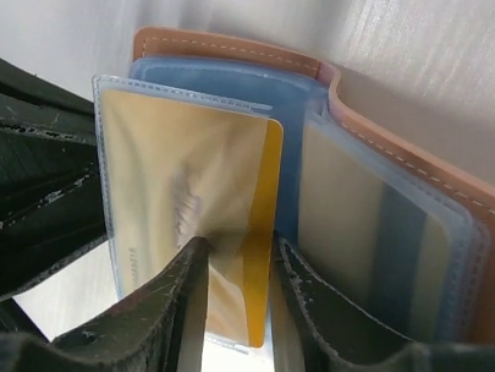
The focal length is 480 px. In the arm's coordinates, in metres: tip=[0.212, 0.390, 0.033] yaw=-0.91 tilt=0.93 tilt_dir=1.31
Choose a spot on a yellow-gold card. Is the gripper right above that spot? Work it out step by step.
Yellow-gold card: pixel (192, 169)
Going straight down, the gripper lands at: (238, 245)
Offset right in the picture: about -0.005 m
Offset up in the picture: about 0.025 m
Picture right, in the arm's axes = (cos(yaw), sin(yaw)) = (cos(-0.91), sin(-0.91)) = (0.614, -0.790)
Picture up, in the arm's axes = (-sin(yaw), cos(yaw)) = (0.790, 0.614)
Move = offset right * picture right + offset up * picture up = -0.005 * (0.614, -0.790) + 0.025 * (0.790, 0.614) = (0.017, 0.019) m
New position = tip + move = (0.212, 0.390) + (0.017, 0.019) = (0.229, 0.409) m
Distance to move = sqrt(0.017^2 + 0.019^2) = 0.025 m
Lined up (within 0.02 m)? 0.025 >= 0.02, so no
